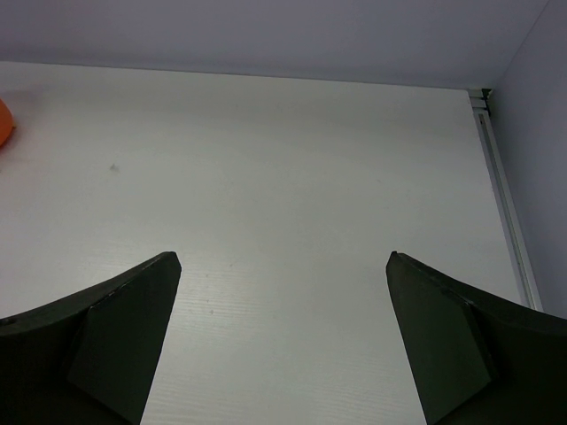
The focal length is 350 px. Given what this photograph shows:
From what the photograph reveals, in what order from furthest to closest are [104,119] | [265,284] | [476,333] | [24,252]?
1. [104,119]
2. [24,252]
3. [265,284]
4. [476,333]

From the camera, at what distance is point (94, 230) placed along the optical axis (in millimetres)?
508

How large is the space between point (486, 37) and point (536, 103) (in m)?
0.152

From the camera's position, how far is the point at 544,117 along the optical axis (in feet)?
1.697

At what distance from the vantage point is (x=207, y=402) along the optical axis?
390 millimetres

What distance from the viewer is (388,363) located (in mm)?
409

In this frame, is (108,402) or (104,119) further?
(104,119)

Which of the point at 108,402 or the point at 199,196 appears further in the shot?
the point at 199,196

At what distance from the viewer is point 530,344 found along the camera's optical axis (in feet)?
0.202

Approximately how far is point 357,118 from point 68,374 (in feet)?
2.005

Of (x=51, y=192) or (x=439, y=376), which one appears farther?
(x=51, y=192)

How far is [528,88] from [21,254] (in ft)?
2.684

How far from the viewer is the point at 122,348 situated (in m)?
0.099

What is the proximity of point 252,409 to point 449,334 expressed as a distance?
0.358m

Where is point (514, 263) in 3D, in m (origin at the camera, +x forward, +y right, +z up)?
(0.480, 0.325, -0.073)

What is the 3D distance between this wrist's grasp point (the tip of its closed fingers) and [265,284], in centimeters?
32.3

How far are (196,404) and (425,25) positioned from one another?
2.197ft

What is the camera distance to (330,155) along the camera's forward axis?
57.7 centimetres

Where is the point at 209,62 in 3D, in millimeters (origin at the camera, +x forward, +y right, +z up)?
(706, -144, 302)

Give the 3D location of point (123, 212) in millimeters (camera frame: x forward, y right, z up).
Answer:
(524, -237, -2)

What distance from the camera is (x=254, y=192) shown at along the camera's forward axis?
1.771 ft

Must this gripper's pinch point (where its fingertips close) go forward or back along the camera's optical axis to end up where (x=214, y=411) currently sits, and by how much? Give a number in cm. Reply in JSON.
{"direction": "forward", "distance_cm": 23.7}

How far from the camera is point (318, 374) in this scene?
1.325 ft

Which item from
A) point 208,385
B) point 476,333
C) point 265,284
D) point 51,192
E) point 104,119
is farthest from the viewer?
point 104,119

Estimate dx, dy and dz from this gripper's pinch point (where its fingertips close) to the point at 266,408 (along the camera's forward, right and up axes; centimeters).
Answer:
(23.7, -1.6, -20.0)

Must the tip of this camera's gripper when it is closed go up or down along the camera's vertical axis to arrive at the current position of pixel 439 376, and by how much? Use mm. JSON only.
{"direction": "down", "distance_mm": 26}

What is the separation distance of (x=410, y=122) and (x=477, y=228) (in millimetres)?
221
